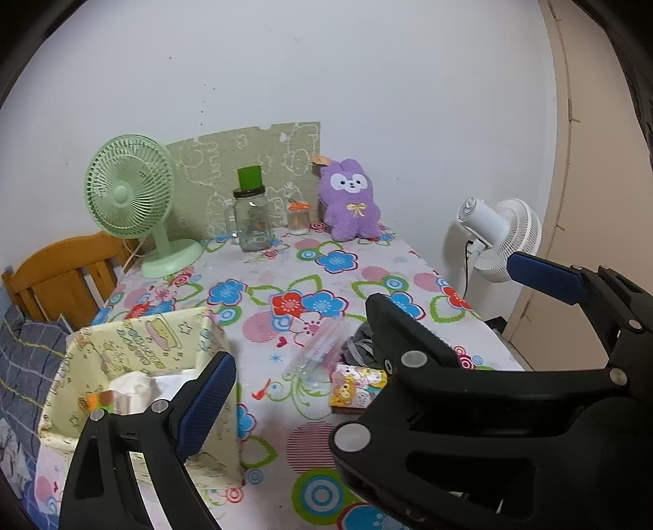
Q: Depth to the purple plush rabbit near column 352, row 200, please. (Unit: m)
A: 0.549
Q: Tell me the distance from the viewpoint to the green lid near column 250, row 178. (Unit: m)
A: 0.465
Q: What's the camera-distance offset of the green desk fan near column 130, row 196 beyond the grey rolled sock near column 358, row 347 in m?
A: 0.071
